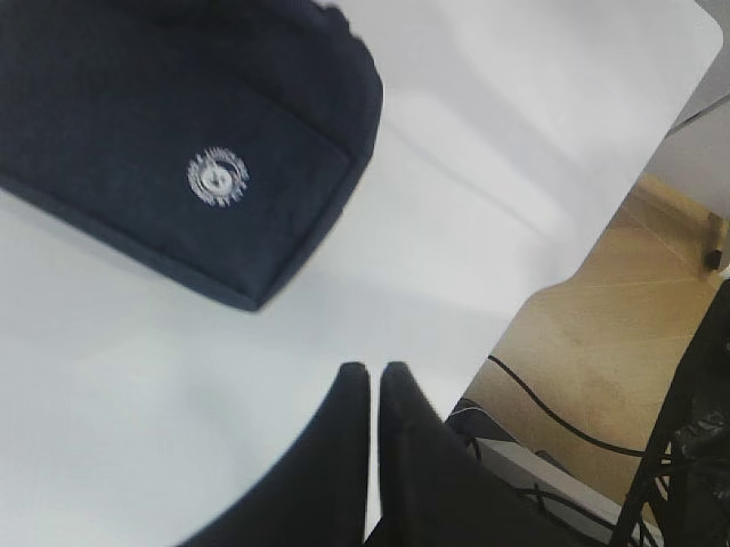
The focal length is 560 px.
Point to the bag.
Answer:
(172, 127)

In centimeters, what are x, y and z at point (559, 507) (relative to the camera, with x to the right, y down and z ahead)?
(21.9, 28.6, 64.1)

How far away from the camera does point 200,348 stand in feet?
1.421

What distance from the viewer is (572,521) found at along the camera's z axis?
2.050 ft

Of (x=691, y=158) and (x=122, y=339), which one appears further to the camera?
(x=691, y=158)

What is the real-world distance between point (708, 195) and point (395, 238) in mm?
1249

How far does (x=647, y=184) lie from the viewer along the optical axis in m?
1.477

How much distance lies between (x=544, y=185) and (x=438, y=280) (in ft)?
0.498

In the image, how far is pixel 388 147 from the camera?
0.513 m

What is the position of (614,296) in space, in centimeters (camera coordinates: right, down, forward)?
(61.3, 10.3, 139.2)

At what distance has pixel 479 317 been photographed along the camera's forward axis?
1.632ft

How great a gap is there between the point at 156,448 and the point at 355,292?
19.0cm

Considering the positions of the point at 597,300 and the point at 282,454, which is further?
the point at 597,300

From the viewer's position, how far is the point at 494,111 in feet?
1.812

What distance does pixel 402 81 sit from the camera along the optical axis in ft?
1.750

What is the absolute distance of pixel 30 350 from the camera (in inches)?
15.90

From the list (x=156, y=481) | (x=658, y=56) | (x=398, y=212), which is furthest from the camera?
(x=658, y=56)
